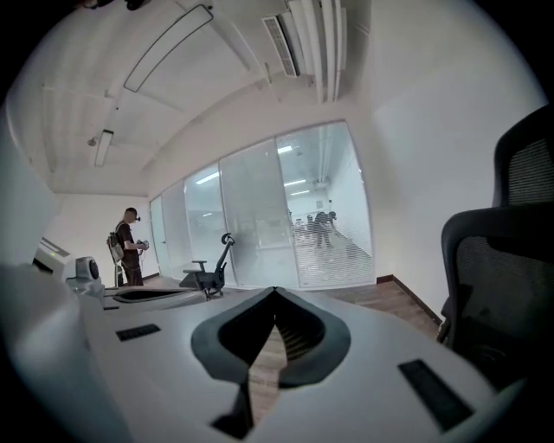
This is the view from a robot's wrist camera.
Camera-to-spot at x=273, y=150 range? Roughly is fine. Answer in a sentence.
The z-distance from the camera to the spot at x=273, y=150 is 6 feet.
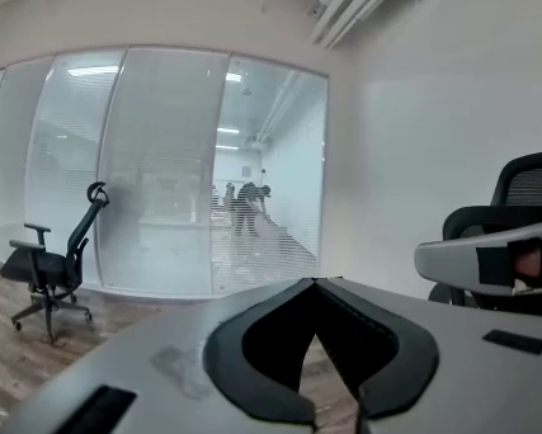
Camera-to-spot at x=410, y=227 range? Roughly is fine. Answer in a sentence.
The z-distance from the camera to the spot at x=410, y=227 is 4 feet.
